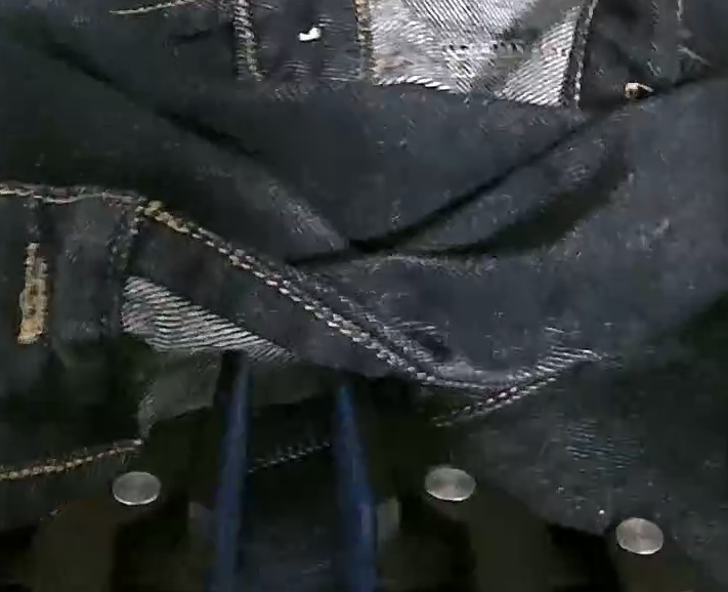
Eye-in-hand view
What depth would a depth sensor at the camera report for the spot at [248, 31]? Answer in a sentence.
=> From the lens, the spot at [248, 31] is about 12.7 centimetres away.
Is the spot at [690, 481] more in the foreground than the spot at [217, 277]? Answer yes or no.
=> no
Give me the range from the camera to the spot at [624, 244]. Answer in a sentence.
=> Along the camera's viewing axis, the spot at [624, 244] is 12.8 centimetres out.
